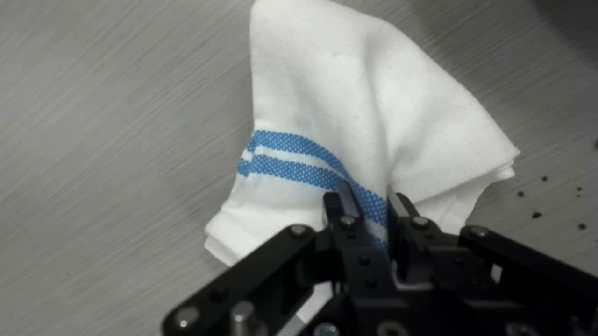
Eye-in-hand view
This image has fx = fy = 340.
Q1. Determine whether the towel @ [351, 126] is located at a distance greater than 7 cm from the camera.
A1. yep

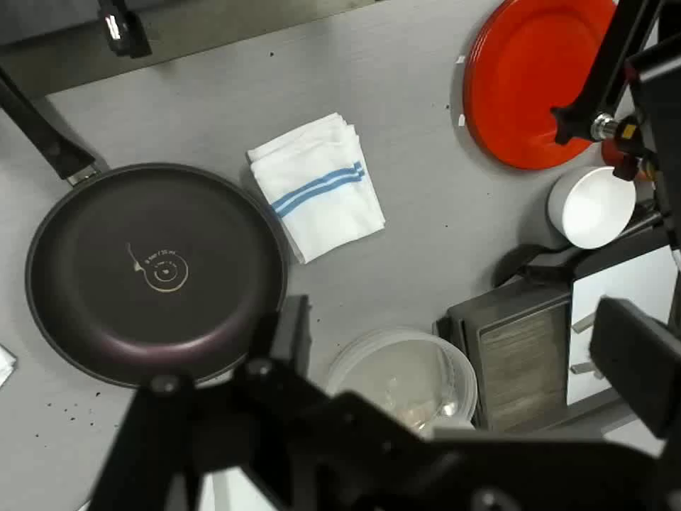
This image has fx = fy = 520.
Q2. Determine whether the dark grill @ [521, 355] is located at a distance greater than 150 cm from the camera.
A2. nope

